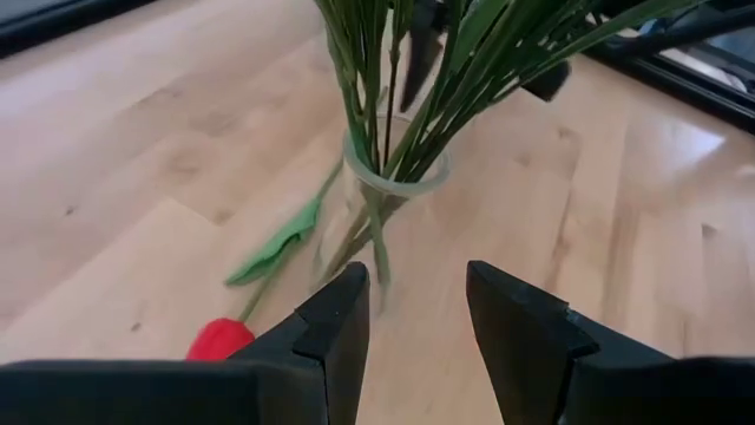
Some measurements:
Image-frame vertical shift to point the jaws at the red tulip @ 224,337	down
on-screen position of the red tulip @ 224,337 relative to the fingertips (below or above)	below
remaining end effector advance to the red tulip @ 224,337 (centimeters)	8
